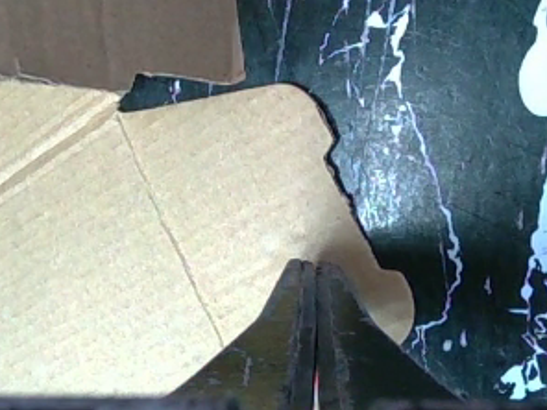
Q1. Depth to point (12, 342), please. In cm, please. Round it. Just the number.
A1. 20

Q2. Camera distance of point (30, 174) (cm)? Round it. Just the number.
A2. 19

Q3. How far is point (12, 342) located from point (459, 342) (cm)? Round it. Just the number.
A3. 12

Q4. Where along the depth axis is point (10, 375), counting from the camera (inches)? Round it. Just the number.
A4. 8

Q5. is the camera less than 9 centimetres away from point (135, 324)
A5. no

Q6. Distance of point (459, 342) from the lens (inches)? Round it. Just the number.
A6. 6

